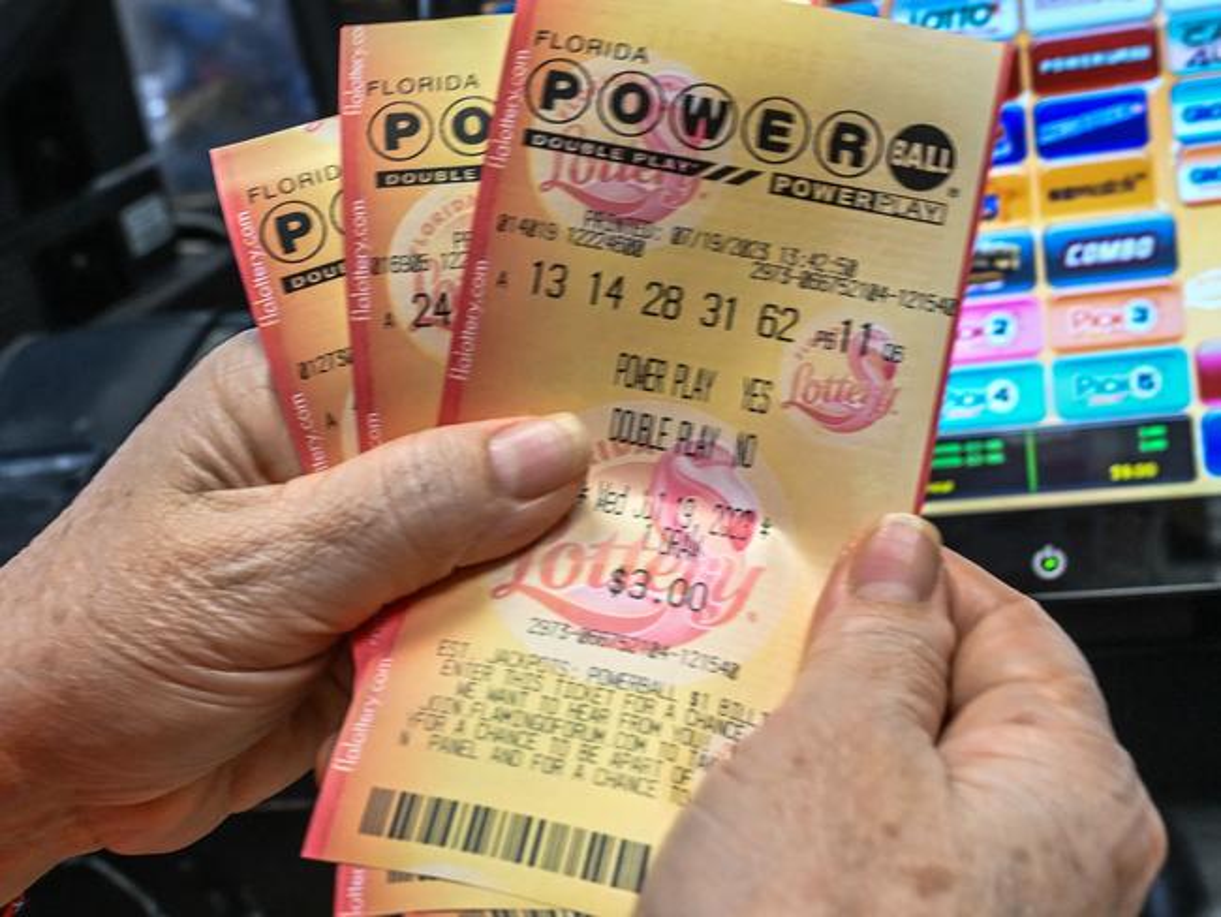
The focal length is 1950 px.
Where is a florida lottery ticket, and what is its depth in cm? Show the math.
Pixel: (412, 202)
Opposite edges: (389, 438), (431, 21)
Apparent span = sqrt((431 - 389)**2 + (438 - 21)**2) = 419 px
Physical span ~ 7.5 cm
Depth = focal length * physical span / apparent span = 1950 * 7.5 / 419 = 34.9 cm
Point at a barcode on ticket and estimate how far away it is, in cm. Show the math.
Pixel: (508, 837)
Opposite edges: (365, 807), (647, 867)
Apparent span = sqrt((647 - 365)**2 + (867 - 807)**2) = 288 px
Physical span ~ 4.7 cm
Depth = focal length * physical span / apparent span = 1950 * 4.7 / 288 = 31.8 cm
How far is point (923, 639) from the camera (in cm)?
32.6
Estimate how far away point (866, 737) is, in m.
0.307
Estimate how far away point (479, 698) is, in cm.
33.3
